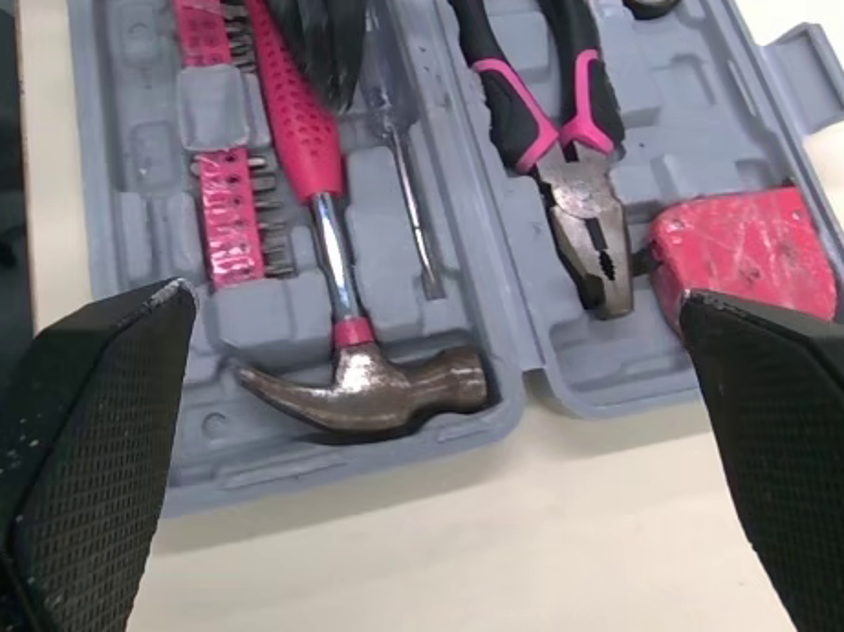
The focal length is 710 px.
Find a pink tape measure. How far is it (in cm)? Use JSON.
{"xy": [744, 259], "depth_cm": 24.1}
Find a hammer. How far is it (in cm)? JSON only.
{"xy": [334, 288], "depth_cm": 22.4}
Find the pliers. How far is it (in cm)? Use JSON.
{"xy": [586, 211], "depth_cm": 24.4}
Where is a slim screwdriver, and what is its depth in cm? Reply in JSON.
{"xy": [416, 217], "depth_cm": 23.6}
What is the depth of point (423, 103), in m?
0.24
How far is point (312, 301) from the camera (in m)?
0.22
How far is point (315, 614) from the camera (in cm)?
20.7
